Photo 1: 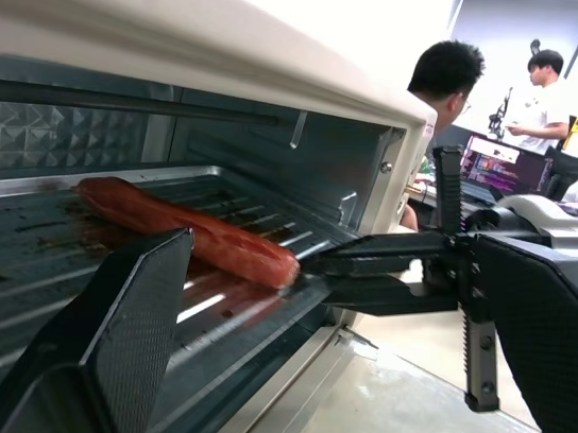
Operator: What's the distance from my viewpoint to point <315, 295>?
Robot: 19.4 cm
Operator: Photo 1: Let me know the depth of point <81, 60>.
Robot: 8.8 cm
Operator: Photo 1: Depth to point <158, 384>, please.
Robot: 8.0 cm
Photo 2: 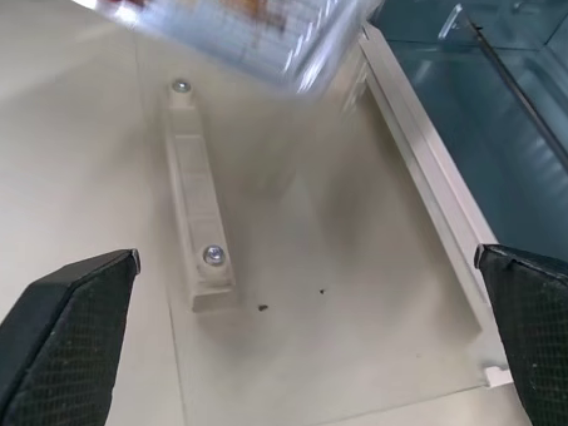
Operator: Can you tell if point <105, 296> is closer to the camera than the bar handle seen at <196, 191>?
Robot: Yes
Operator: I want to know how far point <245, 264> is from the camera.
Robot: 23.6 cm
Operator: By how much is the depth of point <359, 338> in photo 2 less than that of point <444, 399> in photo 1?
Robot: 7.1 cm
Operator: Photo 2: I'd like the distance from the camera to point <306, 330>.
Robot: 22.3 cm
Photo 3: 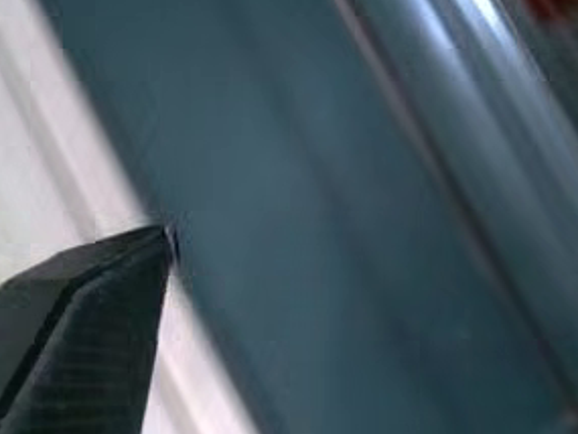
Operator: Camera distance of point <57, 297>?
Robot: 7.8 cm
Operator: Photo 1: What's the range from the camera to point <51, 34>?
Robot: 7.5 cm
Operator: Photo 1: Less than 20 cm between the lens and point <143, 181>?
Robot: No
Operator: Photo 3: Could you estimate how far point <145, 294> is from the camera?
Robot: 9.5 cm
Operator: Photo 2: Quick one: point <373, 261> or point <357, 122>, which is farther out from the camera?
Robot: Point <357, 122>
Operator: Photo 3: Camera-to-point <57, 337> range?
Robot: 7.4 cm
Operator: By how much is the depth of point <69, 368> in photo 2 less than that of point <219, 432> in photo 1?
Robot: 12.4 cm
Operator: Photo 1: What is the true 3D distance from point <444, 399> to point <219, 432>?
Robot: 18.2 cm
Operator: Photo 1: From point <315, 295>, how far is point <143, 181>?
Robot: 20.2 cm
